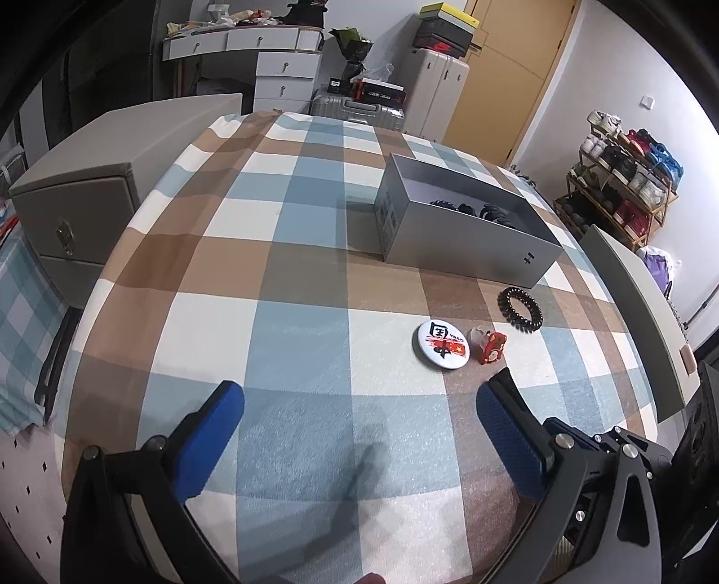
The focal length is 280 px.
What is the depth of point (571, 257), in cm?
37.3
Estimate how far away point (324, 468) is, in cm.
12.9
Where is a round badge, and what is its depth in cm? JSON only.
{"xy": [440, 339], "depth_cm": 19.1}
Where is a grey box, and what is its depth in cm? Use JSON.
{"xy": [420, 234], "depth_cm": 21.0}
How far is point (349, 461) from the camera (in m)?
0.134
